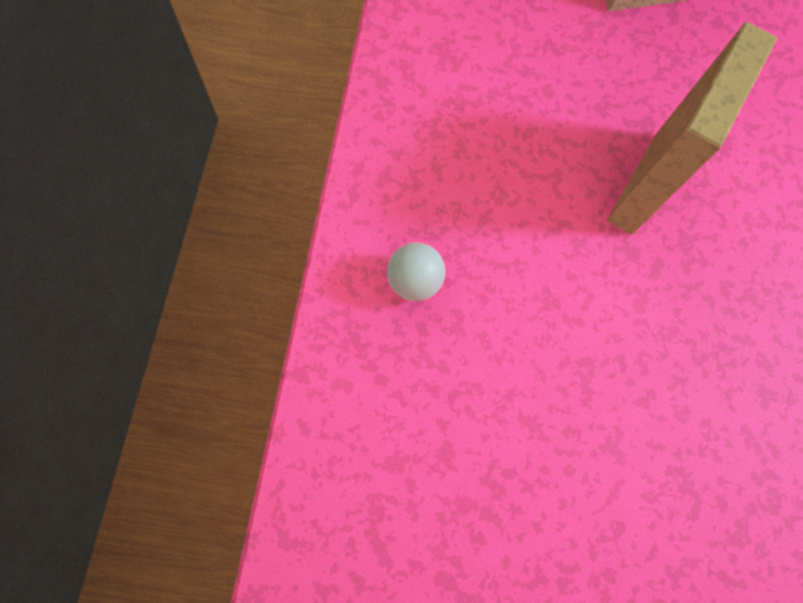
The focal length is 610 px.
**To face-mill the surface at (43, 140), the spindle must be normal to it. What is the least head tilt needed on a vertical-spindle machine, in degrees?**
around 90°

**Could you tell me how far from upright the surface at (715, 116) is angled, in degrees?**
around 90°

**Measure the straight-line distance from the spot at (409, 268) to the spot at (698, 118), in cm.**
around 12 cm

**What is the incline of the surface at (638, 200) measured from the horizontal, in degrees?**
around 90°

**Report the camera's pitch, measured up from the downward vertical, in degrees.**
around 18°

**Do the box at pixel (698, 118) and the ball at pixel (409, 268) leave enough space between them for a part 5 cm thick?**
yes

